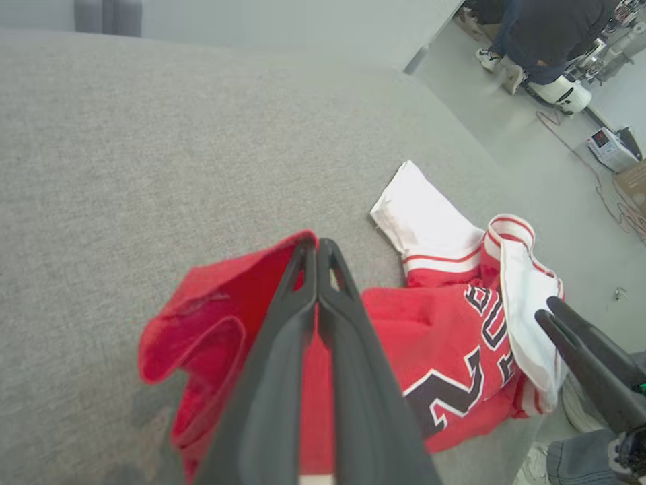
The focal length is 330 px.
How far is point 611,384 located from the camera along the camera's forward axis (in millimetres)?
202

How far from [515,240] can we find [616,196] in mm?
2696

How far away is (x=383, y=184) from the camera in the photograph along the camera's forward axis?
324 millimetres

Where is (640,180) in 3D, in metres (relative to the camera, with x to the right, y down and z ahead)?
(2.259, -0.442, 2.341)

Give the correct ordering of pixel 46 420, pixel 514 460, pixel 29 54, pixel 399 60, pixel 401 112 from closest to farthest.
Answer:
pixel 46 420 → pixel 29 54 → pixel 514 460 → pixel 401 112 → pixel 399 60

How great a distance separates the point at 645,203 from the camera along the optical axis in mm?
2351

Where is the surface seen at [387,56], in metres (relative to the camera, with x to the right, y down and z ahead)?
(0.206, -0.598, 1.038)

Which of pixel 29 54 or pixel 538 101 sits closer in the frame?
pixel 29 54

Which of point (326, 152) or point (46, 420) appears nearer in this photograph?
point (46, 420)

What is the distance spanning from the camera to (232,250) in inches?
7.99

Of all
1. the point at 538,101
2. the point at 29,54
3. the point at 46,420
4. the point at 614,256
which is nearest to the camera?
the point at 46,420

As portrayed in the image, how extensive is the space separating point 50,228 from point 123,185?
46 millimetres

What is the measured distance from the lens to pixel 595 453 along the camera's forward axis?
0.599 m

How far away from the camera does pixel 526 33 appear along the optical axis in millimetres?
2084

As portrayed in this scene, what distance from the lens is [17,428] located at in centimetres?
11.9

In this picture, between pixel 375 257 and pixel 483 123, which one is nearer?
pixel 375 257

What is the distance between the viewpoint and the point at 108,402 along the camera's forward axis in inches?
5.43

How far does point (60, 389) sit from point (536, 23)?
2786 mm

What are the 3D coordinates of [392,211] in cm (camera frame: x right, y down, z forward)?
(6.3, -2.9, 29.9)

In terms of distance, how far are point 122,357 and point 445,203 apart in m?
0.324

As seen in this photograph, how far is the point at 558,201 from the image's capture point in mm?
1740

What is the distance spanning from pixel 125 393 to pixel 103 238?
0.261 feet

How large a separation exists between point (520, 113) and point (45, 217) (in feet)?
8.799
